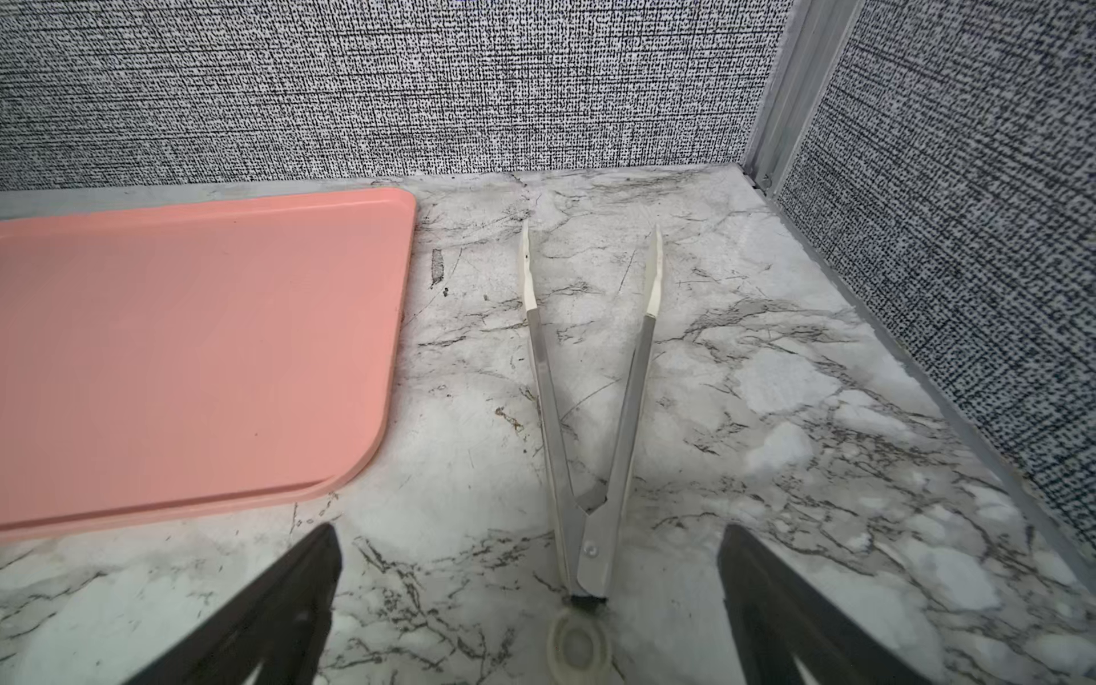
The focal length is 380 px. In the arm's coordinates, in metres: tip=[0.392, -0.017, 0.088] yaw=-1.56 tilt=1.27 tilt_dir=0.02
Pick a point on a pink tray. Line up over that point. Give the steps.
Pink tray: at (200, 329)
Where the gripper would land: (533, 624)
Error right in the image ≈ -0.215 m
Error up in the image ≈ 0.148 m
Image right, in the arm's axes = (cos(yaw), sin(yaw)) = (cos(-1.56), sin(-1.56)) = (0.011, -1.000)
Image up, in the arm's axes = (-sin(yaw), cos(yaw)) = (1.000, 0.011)
Move = error right × image right + error up × image up = -0.215 × (0.011, -1.000) + 0.148 × (1.000, 0.011) = (0.146, 0.217) m
Goal = tip + move = (0.392, -0.017) + (0.146, 0.217) = (0.538, 0.200) m
Length of the move = √(0.146² + 0.217²) = 0.262 m
Lined up before moving (within 0.02 m)? 0.262 ≥ 0.02, so no
